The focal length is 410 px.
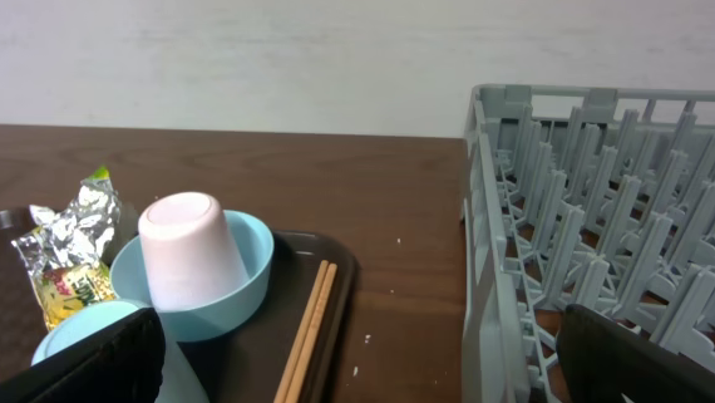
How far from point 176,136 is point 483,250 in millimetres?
545

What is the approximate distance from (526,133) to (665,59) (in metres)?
0.210

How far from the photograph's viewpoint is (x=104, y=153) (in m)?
0.588

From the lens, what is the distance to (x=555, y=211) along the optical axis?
0.329 meters

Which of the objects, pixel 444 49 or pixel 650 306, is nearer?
pixel 650 306

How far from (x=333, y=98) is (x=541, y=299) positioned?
0.404 m

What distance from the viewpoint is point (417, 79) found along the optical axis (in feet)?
1.849

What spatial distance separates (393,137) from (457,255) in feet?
0.909

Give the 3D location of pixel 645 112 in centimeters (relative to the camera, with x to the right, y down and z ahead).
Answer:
(33.3, -10.3, 46.9)

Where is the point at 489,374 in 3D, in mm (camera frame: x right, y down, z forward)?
(63, 82, 195)

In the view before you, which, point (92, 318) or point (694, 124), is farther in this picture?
point (694, 124)

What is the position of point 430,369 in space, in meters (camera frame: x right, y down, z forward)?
(0.050, 0.115, 0.280)

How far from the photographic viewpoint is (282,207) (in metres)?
0.456

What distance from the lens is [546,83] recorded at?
0.541 meters

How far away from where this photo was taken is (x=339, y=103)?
0.598 m

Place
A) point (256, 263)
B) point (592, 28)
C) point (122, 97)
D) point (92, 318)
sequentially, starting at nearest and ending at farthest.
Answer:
point (92, 318) → point (256, 263) → point (592, 28) → point (122, 97)

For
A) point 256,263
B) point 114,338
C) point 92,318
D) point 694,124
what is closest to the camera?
point 114,338

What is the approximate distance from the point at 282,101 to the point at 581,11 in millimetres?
412

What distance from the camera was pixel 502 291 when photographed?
197 mm

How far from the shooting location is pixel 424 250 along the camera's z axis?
389 mm

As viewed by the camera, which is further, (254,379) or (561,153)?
(561,153)

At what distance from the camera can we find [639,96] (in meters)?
0.457

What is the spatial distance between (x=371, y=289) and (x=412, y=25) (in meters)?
0.361
